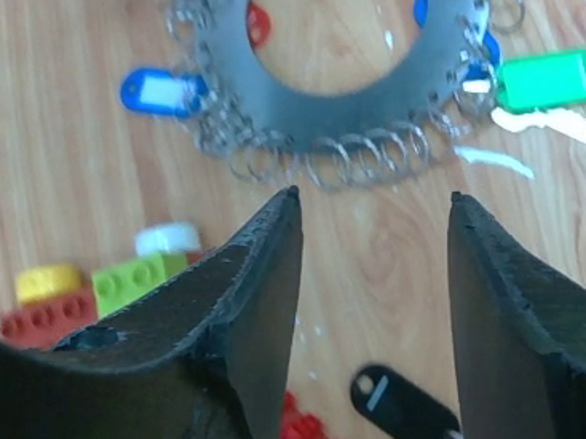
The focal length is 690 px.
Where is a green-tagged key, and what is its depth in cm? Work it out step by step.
Location: (564, 79)
Opposite edges: (551, 52), (558, 106)
Span in pixels = √((558 - 551)² + (106 - 52)²) = 54 px
Physical span ≈ 2.2 cm
Depth = focal length · physical span / span in pixels = 690 · 2.2 / 54 = 28.1 cm
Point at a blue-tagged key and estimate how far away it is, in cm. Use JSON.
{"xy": [163, 94], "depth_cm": 33.1}
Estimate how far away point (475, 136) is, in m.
0.289
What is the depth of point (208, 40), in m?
0.327
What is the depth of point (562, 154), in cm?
27.8
